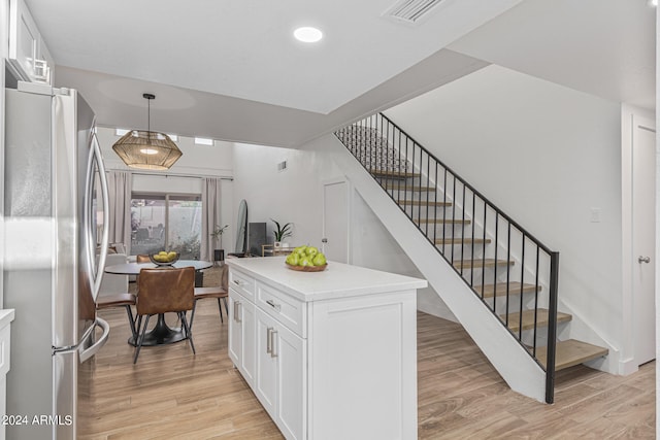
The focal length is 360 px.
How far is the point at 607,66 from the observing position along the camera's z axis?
2324 millimetres

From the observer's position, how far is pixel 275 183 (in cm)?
790

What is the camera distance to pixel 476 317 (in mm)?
2971

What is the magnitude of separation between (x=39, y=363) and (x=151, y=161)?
12.2 ft

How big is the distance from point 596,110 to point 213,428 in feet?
12.6

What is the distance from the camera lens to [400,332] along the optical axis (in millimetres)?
1930

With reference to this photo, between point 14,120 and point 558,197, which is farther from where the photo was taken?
point 558,197

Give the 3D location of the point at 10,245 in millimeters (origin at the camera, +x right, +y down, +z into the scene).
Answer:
(-1286, 104, 1462)

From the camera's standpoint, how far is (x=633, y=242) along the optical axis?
3023mm

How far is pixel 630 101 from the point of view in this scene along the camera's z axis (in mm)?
2928

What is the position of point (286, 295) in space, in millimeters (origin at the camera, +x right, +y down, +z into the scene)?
(-232, 398, 1918)

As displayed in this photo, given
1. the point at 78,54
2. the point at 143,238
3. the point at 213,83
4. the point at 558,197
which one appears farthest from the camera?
the point at 143,238

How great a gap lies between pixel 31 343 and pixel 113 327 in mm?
3228

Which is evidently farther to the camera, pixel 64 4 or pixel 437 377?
pixel 437 377

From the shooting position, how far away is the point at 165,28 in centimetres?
189

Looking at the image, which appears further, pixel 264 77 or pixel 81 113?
pixel 264 77

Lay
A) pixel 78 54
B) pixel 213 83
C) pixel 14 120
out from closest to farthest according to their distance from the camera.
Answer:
pixel 14 120
pixel 78 54
pixel 213 83

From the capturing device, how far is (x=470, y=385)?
277 centimetres

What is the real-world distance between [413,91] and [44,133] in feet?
10.3

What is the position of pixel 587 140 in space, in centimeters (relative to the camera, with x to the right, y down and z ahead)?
(227, -70, 321)

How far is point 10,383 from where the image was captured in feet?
4.79

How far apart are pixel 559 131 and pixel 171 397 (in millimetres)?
3993

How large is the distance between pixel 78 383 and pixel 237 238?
342 inches
